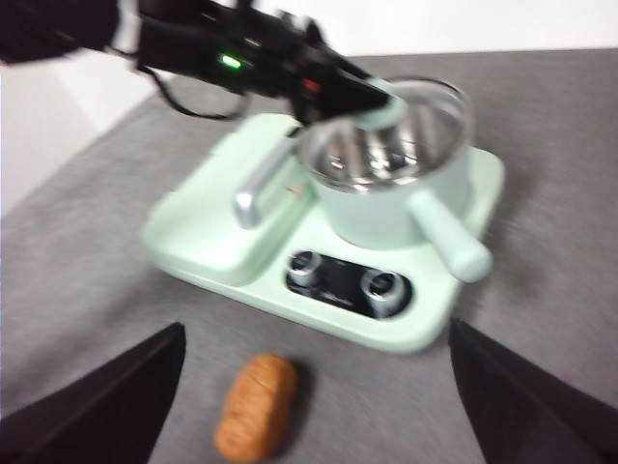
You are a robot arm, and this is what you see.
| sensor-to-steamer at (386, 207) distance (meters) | 0.38 |
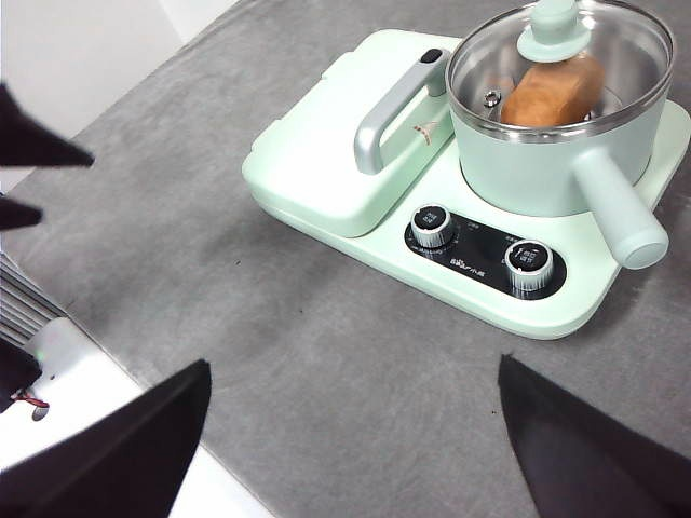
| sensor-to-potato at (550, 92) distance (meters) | 0.36 |
